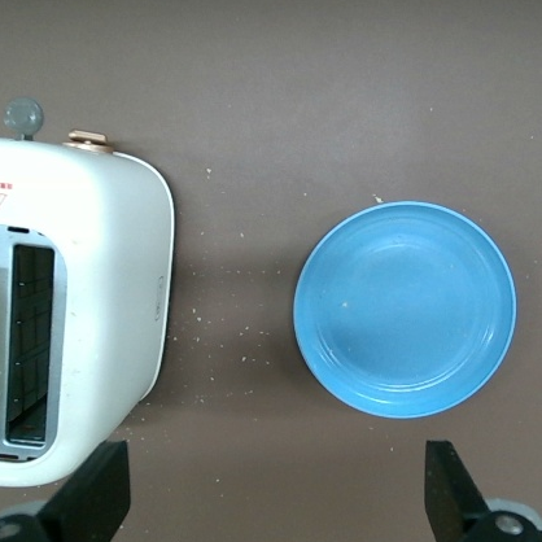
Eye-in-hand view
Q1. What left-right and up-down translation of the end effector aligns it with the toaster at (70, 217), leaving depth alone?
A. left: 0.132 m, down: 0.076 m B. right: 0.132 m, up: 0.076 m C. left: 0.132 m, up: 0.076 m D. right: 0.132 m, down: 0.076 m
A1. C. left: 0.132 m, up: 0.076 m

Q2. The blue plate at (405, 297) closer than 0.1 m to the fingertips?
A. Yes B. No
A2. B. No

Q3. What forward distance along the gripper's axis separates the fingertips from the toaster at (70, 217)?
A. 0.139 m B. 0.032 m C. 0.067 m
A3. A. 0.139 m

